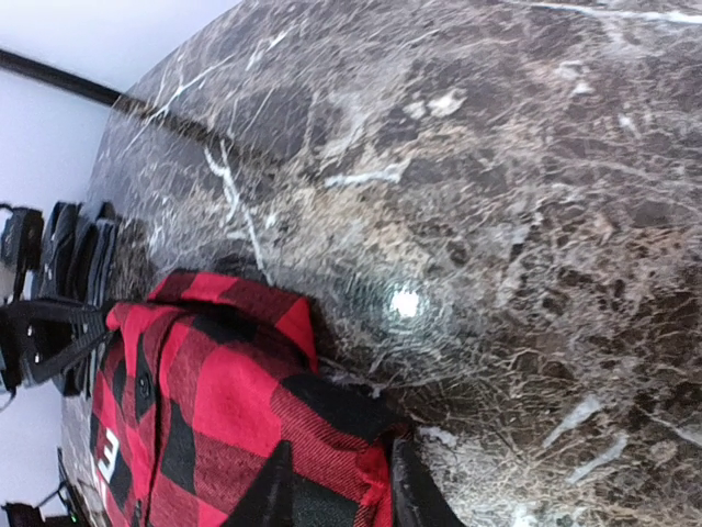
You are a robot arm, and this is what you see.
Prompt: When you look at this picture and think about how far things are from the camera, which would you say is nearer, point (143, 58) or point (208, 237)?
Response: Point (208, 237), it seems.

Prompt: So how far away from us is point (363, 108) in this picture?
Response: The camera is 17.3 cm from point (363, 108).

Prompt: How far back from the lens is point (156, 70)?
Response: 41.9 cm, roughly.

